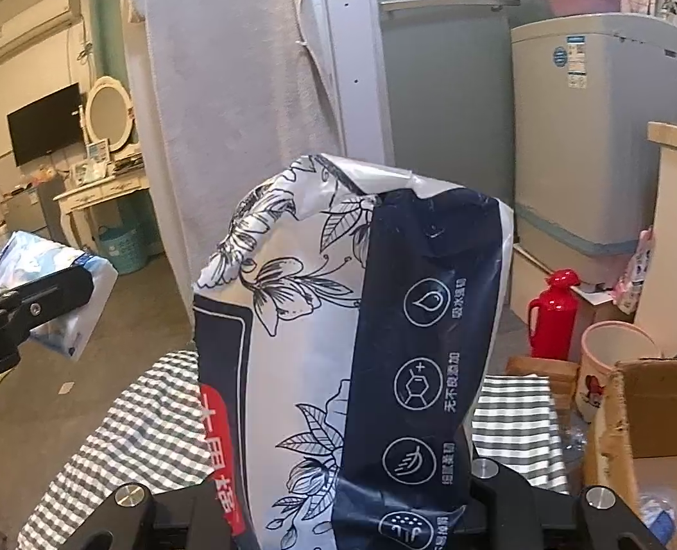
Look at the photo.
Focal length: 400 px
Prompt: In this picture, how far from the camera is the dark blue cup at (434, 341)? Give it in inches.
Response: Can't see any dark blue cup

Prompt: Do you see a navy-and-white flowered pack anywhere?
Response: Yes

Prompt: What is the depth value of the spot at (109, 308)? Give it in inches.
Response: 83.5 in

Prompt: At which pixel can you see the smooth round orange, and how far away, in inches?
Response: Not in frame

